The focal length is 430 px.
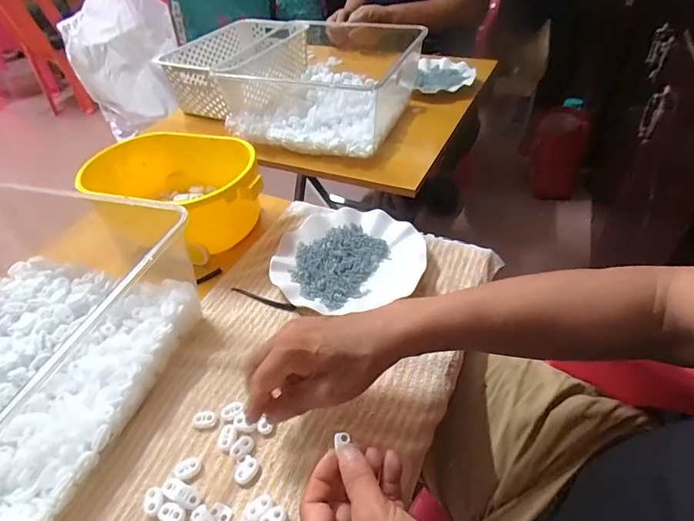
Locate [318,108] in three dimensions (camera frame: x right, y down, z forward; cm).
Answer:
(-5.5, -29.2, 83.3)

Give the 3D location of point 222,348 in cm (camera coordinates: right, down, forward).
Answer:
(-13.4, 9.5, 47.0)

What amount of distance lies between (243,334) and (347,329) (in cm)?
17.8

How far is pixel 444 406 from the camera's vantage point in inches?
16.06

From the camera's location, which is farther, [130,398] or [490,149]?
[490,149]

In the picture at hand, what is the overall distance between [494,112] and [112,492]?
1.43 metres

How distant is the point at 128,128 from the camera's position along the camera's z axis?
5.489ft

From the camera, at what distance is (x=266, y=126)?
794 mm

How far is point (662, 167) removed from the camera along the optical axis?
1012 mm

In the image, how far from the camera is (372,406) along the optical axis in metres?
0.41

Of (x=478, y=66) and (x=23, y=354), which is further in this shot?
(x=478, y=66)

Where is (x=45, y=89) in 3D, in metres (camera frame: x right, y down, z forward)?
(-1.625, -0.924, 2.345)

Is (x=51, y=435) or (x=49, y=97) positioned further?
(x=49, y=97)

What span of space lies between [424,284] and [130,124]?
1534 millimetres

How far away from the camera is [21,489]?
1.167 ft

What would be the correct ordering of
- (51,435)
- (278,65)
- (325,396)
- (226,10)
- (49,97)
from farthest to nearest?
(49,97), (226,10), (278,65), (51,435), (325,396)

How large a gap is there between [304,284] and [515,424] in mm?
268

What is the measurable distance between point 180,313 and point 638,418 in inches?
18.69

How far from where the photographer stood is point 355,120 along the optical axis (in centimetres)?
83.6

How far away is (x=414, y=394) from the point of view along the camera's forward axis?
1.355 ft

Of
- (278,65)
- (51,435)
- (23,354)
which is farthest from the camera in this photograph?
(278,65)

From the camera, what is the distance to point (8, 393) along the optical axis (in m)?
0.41

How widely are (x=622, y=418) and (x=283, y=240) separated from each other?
42.2 cm
